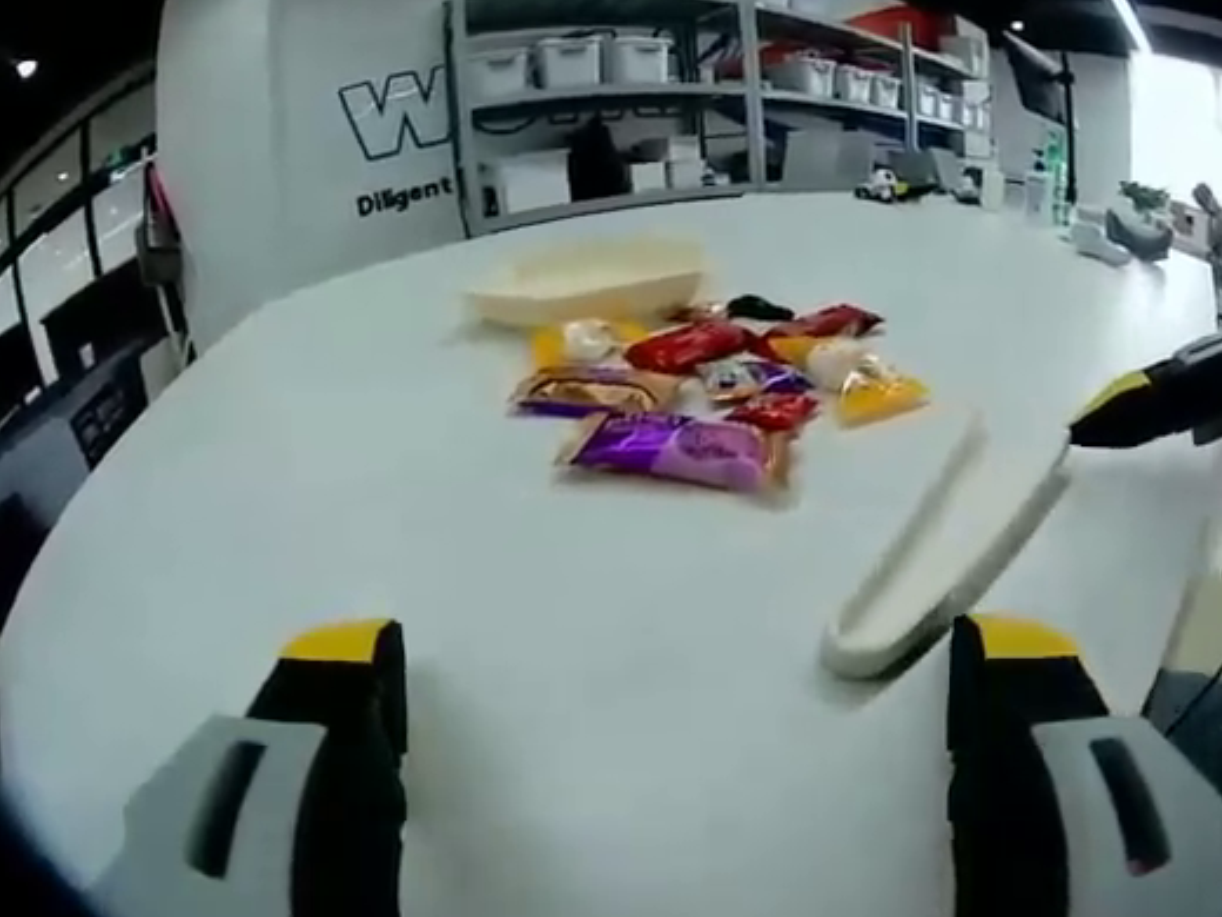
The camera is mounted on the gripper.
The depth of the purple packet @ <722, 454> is 0.179 metres.
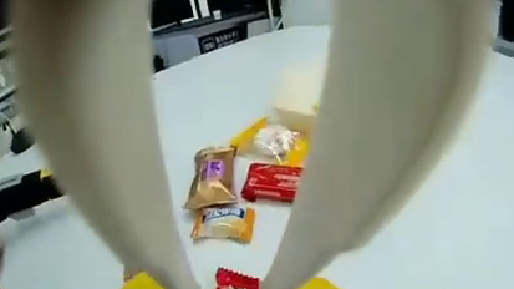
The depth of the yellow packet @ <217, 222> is 0.173 metres.
